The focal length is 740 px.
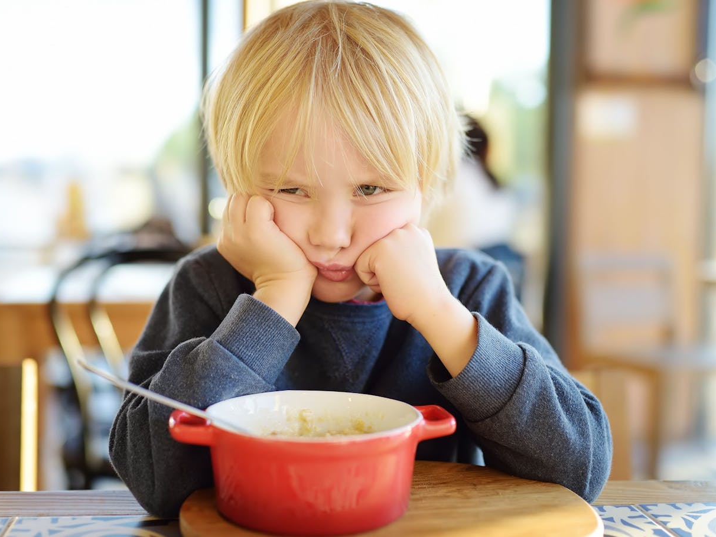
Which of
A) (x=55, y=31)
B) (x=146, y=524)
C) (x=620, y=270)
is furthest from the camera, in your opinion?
(x=55, y=31)

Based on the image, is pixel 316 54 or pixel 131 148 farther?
pixel 131 148

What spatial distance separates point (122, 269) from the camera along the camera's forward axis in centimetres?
322

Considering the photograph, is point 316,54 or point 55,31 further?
point 55,31

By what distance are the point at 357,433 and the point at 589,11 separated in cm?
331

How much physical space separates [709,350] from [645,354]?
12.8 inches

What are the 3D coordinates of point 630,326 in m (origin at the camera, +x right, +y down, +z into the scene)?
(1.17, 0.25, 3.20)

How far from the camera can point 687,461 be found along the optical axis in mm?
3288

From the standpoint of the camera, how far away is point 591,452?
671 mm

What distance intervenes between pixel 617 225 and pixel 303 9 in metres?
3.02

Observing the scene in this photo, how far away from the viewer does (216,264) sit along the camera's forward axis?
0.87 m

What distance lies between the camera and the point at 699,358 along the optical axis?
289cm

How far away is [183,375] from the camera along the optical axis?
0.63m

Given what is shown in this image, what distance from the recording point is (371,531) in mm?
503

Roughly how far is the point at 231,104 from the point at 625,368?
2.58 meters

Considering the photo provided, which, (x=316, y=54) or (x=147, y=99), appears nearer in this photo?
(x=316, y=54)

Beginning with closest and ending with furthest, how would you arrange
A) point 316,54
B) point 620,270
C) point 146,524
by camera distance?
point 146,524 → point 316,54 → point 620,270

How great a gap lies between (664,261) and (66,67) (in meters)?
3.17

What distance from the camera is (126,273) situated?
3118mm

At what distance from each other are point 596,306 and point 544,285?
0.57m

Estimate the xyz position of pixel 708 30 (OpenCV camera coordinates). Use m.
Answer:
(1.61, -1.10, 3.45)

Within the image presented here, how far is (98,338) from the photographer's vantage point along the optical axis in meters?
2.05

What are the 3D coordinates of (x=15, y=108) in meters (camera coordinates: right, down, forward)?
(-1.85, -0.86, 3.94)
